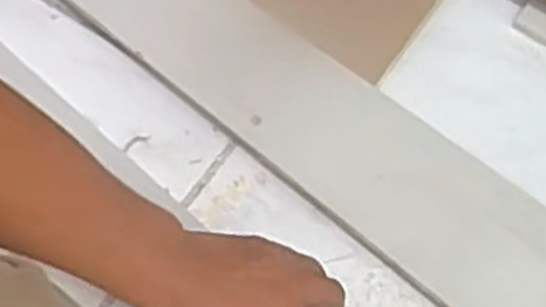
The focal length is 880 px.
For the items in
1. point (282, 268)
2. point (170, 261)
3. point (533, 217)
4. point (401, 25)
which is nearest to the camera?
point (170, 261)

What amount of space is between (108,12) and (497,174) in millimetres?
337

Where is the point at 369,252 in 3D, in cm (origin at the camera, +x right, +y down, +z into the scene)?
(7.2, 7.4, 64.7)

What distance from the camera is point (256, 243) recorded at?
0.576 m

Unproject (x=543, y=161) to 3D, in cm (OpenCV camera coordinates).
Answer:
(21.1, 0.6, 67.6)

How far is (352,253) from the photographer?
25.56 inches

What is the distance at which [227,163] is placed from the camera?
26.72 inches

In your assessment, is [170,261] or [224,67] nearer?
[170,261]

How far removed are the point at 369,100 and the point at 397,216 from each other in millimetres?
95

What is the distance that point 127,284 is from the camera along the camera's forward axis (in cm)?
50.9

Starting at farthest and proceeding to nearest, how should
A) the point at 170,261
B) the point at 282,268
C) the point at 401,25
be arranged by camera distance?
the point at 401,25 → the point at 282,268 → the point at 170,261

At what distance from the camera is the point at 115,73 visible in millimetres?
714

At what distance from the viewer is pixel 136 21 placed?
71.8 centimetres

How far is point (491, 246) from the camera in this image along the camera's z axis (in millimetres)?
636

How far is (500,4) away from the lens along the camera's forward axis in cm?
72.9

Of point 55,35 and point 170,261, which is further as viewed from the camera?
point 55,35

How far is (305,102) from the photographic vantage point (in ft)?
2.197

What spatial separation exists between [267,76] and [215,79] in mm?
41

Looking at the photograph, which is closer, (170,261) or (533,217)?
(170,261)

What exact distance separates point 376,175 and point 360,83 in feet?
0.253

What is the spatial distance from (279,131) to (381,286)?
0.139m

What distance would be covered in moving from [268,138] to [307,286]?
143mm

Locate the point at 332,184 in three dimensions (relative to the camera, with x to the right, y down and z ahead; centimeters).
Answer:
(4.4, 2.3, 65.4)
